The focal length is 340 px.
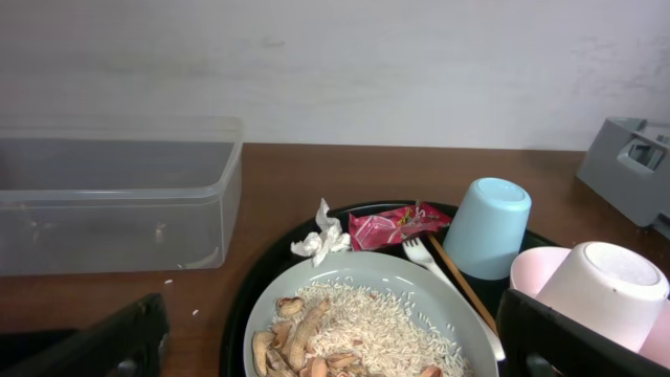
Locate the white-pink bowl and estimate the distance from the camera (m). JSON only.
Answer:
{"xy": [529, 274], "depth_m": 0.303}

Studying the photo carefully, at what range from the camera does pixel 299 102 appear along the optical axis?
589mm

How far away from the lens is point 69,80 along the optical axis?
53.9cm

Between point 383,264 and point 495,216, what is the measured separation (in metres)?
0.116

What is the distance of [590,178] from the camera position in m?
0.539

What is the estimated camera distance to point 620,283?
0.229 metres

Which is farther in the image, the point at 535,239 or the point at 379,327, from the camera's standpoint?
the point at 535,239

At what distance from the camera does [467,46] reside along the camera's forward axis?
56.2 centimetres

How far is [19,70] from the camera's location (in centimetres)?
52.8

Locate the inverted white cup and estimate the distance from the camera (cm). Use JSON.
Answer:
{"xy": [607, 288], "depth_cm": 23.2}

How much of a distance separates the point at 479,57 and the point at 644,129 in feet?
0.932

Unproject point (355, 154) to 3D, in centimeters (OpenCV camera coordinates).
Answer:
(3.4, -6.1, 59.8)

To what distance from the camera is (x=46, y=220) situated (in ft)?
0.904

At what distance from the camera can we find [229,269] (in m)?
0.340

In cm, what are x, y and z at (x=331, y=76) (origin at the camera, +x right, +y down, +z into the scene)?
(-0.8, -18.9, 57.2)

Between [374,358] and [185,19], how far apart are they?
0.531 m

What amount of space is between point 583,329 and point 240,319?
0.248 meters

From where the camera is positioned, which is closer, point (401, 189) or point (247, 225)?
point (247, 225)
